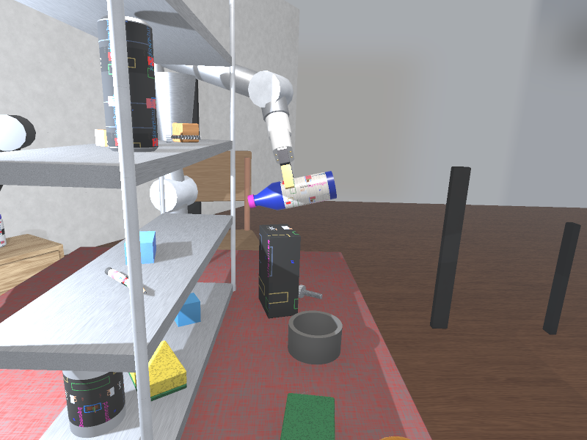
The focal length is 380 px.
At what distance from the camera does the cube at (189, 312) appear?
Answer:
27 in.
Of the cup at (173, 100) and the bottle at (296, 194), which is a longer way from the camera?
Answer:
The bottle.
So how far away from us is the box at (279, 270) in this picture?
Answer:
29 in.
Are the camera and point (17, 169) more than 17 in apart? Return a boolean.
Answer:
False
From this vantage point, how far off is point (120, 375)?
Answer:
18 in.
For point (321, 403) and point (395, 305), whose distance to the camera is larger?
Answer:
Point (395, 305).
